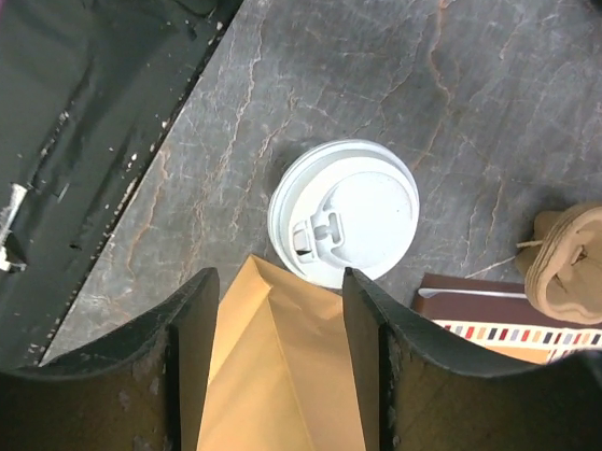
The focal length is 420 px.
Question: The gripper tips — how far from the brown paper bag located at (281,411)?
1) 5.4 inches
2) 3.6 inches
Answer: 2

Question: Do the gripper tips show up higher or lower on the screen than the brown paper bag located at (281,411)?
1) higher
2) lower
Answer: 1

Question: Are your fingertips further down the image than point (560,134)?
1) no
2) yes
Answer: 2

